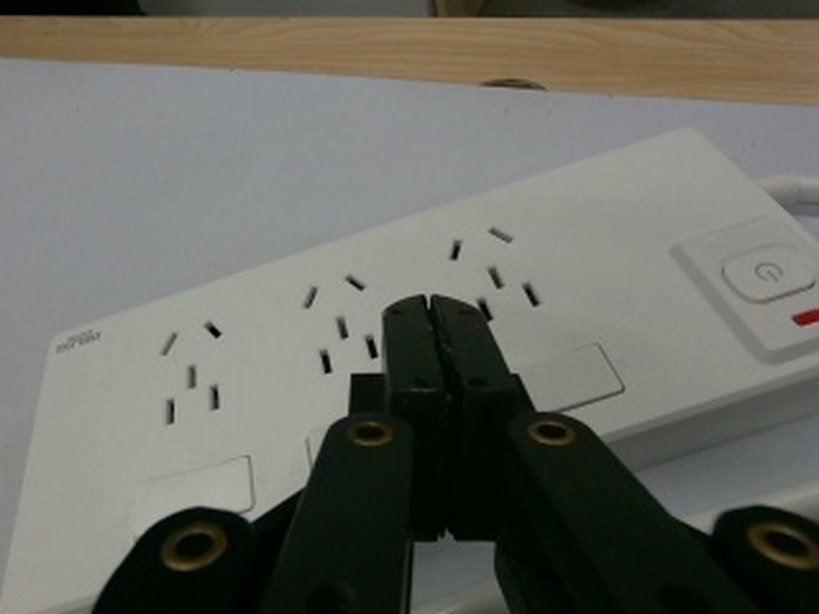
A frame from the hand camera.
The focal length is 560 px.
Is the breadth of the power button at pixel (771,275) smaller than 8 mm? no
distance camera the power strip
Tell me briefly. Approximately 130 mm.
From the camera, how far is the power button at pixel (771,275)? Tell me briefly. Looks like 130 mm.
